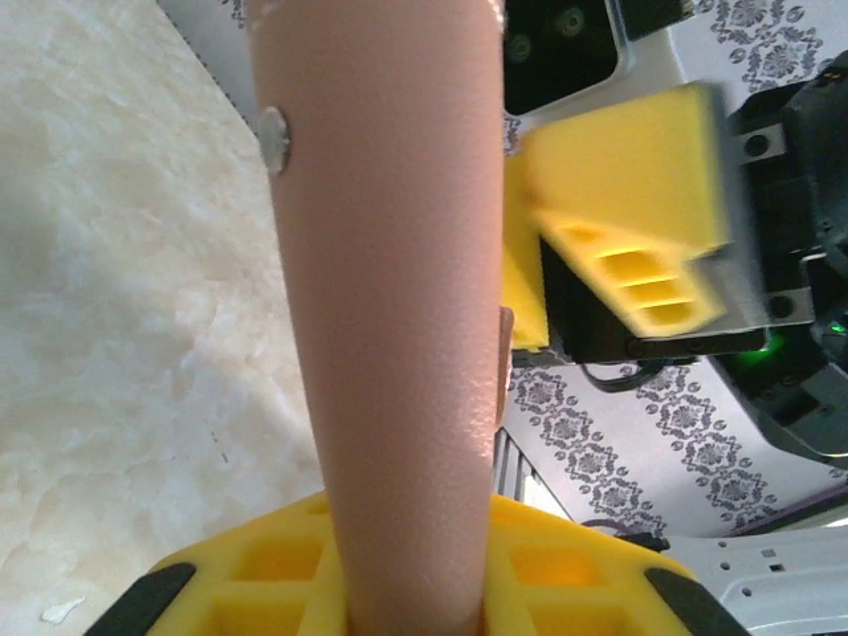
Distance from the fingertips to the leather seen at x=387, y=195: 7 cm.
